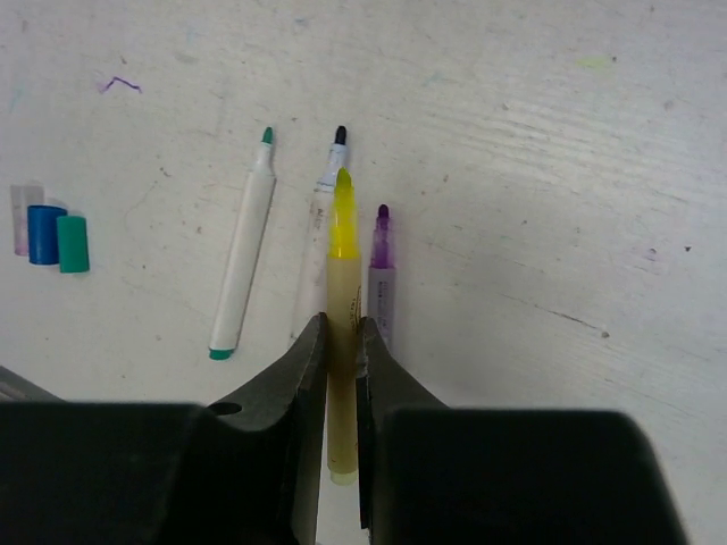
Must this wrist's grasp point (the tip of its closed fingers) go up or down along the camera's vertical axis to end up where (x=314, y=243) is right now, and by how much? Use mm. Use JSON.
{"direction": "up", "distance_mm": 31}

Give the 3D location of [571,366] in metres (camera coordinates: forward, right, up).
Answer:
(0.173, 0.081, -0.034)

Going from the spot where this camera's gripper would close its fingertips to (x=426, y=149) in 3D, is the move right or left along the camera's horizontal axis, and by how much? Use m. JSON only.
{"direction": "right", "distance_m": 0.031}

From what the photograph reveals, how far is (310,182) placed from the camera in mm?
195

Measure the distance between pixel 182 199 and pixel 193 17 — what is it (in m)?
0.082

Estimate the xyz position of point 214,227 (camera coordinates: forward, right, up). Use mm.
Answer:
(214, -72, 25)

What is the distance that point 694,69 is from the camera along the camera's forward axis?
0.477 feet

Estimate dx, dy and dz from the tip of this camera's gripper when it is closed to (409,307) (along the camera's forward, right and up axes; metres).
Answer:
(0.041, 0.026, 0.005)

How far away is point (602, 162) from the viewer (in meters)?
0.158

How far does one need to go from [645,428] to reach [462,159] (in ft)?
0.410

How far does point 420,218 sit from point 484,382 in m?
0.073

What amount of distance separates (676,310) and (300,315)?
0.473 feet

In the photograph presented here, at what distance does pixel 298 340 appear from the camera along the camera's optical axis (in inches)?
4.77

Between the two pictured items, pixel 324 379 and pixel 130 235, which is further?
pixel 130 235

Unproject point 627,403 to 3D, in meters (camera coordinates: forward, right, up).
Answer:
(0.169, 0.101, -0.048)

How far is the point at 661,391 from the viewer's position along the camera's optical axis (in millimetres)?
165

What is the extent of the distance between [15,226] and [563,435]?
0.309 metres

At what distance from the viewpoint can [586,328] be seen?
16.9 centimetres

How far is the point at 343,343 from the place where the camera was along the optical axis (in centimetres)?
13.9

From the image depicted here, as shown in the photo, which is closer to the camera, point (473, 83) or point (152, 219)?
point (473, 83)

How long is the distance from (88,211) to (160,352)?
0.281 ft

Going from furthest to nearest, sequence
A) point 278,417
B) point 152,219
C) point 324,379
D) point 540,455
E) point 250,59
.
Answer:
point 152,219
point 250,59
point 324,379
point 278,417
point 540,455

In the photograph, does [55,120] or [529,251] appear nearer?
[529,251]

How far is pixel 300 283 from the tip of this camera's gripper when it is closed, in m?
0.049

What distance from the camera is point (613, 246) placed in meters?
0.162

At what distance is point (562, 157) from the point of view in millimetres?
162

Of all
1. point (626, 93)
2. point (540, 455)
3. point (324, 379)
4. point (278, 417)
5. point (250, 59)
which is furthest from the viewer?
point (250, 59)
